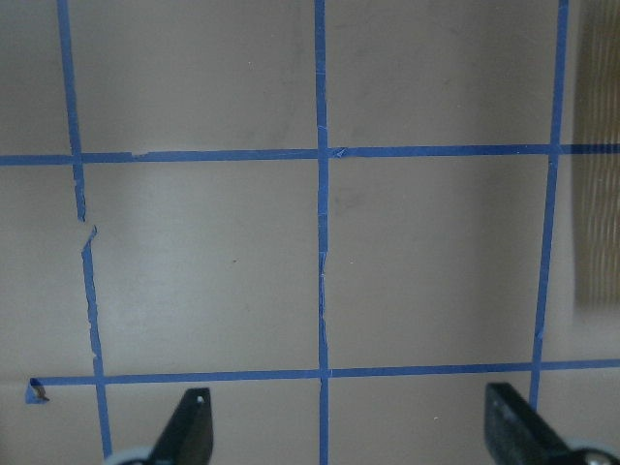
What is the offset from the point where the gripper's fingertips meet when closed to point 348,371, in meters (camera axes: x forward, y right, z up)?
(0.336, 0.025, -0.097)

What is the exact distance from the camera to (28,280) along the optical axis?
0.47m

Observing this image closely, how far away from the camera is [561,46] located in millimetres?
439

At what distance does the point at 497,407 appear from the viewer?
0.14m

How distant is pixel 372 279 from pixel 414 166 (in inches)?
4.97

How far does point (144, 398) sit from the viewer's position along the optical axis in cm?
49.4

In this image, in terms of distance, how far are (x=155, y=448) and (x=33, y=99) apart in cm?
43.7

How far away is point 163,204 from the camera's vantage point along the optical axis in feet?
1.50

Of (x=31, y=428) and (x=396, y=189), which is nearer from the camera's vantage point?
(x=396, y=189)

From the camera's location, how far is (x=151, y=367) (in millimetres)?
488

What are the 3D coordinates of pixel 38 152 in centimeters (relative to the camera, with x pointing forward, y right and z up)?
(44.2, -27.5, 7.6)

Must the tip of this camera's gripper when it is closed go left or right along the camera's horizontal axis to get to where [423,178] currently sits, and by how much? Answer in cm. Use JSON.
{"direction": "right", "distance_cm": 10.0}

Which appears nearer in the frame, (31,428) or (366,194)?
(366,194)

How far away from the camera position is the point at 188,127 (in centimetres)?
44.2

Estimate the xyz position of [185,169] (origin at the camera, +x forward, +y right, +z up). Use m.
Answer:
(0.450, -0.131, 0.061)

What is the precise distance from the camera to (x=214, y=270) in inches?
18.50

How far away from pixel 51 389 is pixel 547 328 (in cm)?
55.0

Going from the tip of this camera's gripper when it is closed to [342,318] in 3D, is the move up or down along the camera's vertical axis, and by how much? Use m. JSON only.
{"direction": "down", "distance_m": 0.036}

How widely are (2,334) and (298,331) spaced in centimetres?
31.6

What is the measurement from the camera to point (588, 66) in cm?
44.4

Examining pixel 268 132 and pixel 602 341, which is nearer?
pixel 268 132

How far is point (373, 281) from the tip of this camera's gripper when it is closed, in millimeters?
322

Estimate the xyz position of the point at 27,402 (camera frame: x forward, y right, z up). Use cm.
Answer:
(49.0, -31.8, -19.1)

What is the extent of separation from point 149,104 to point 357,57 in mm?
208

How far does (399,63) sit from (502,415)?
0.38 metres
